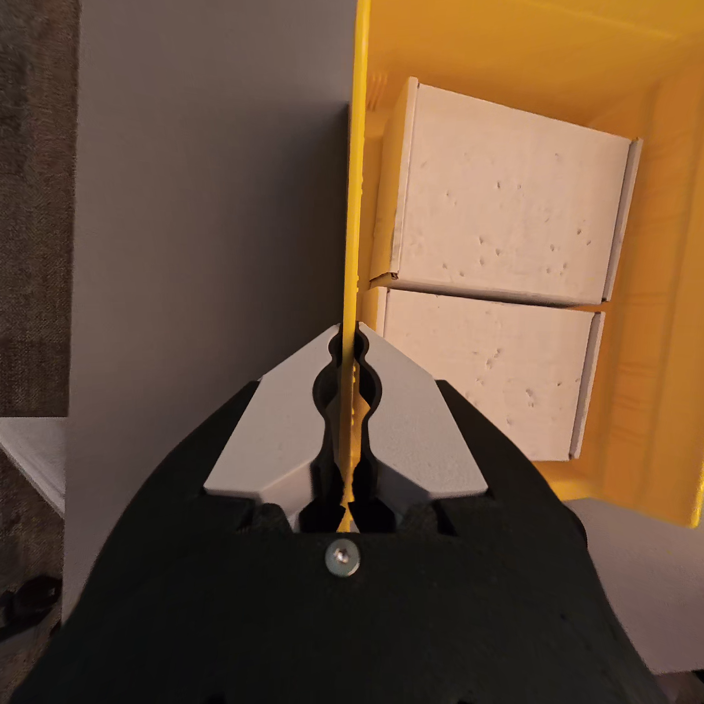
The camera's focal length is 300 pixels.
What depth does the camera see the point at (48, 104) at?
Close to 29.7 in.

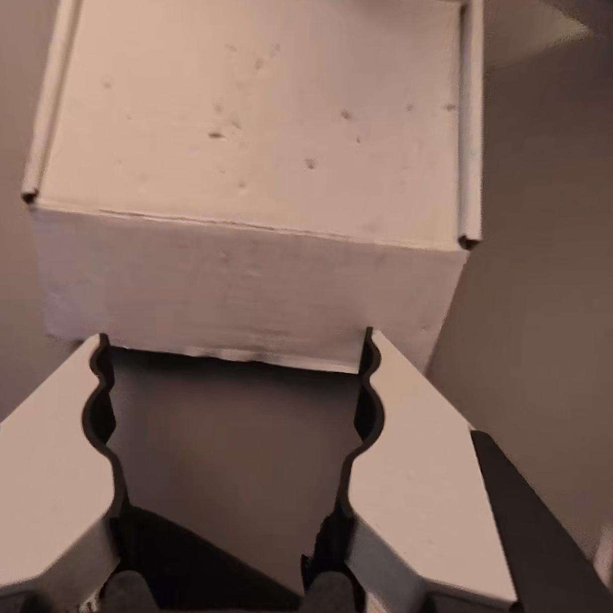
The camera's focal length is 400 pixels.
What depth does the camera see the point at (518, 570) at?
Close to 2.5 in.

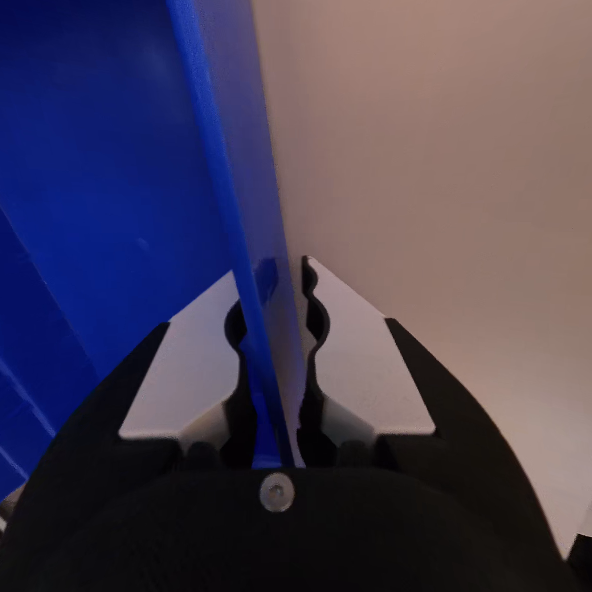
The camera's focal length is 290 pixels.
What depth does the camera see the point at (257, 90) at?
Close to 4.3 in.

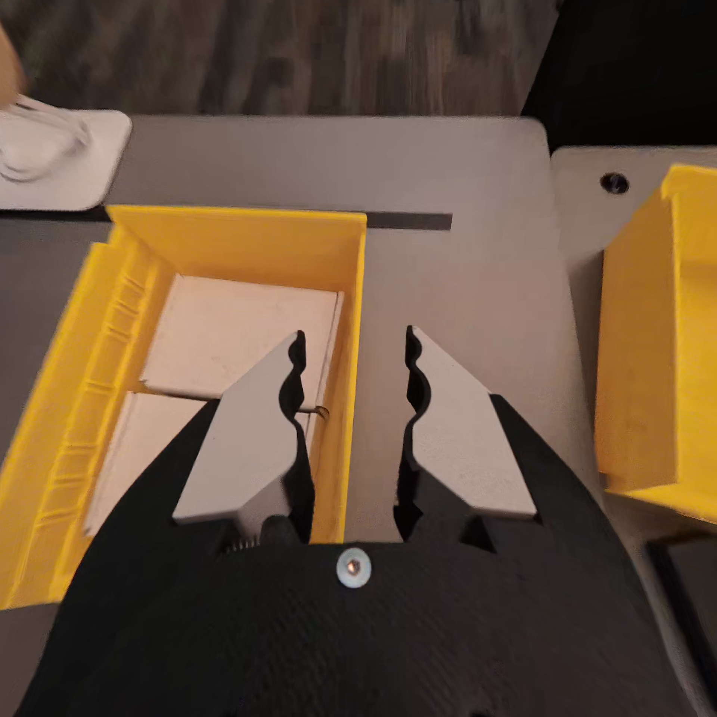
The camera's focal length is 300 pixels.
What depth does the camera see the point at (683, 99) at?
Close to 18.0 in.

